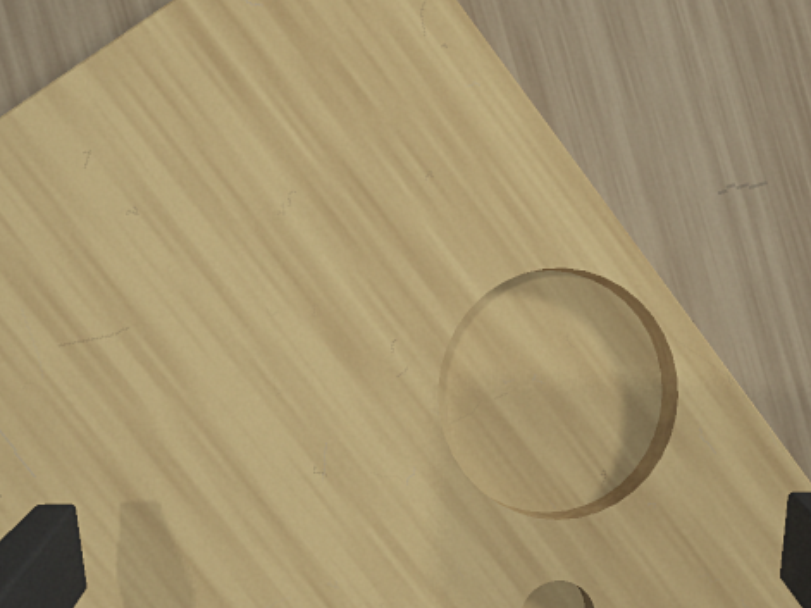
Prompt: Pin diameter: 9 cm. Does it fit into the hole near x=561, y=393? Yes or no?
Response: No.

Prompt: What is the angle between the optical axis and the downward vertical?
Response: Approximately 10°.

